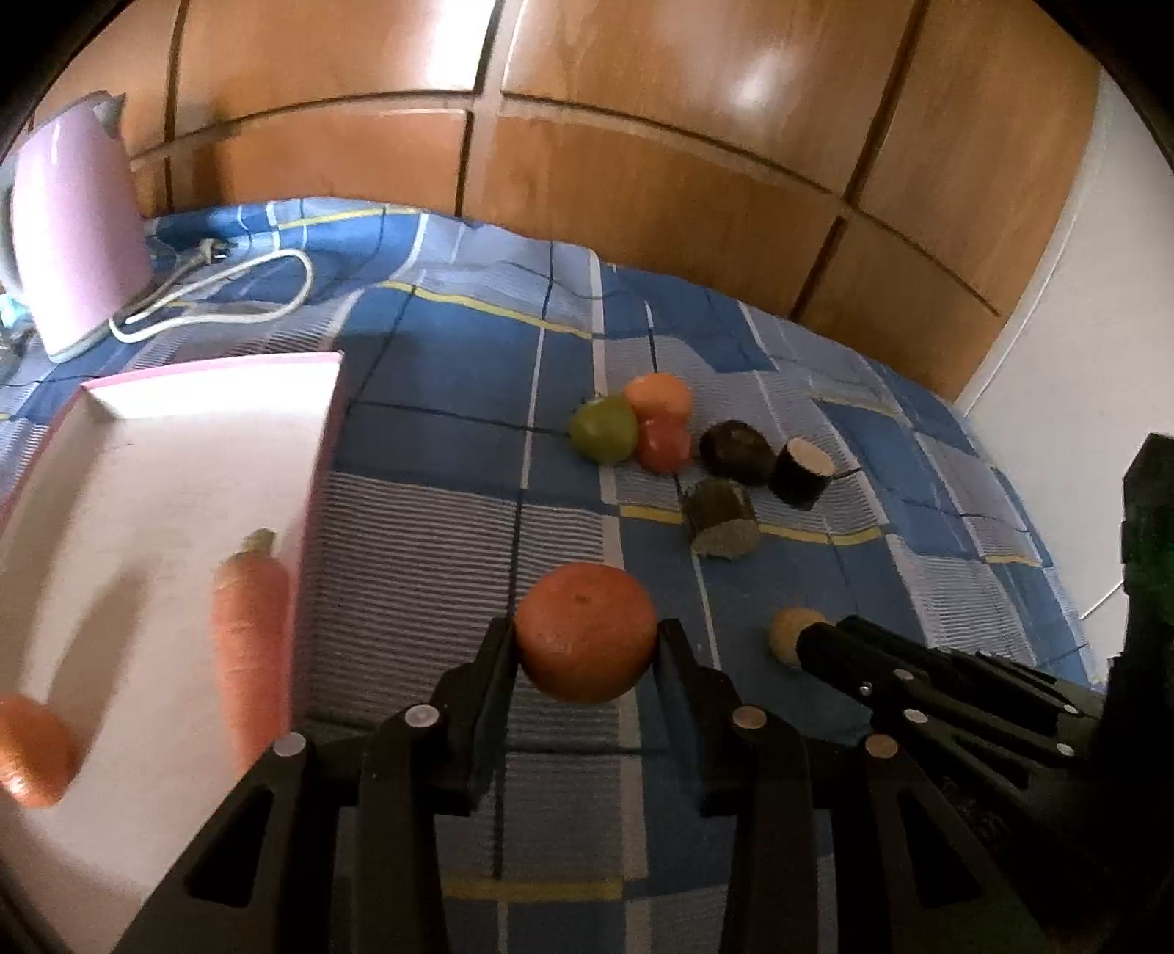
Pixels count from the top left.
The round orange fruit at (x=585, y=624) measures 0.035 m across.
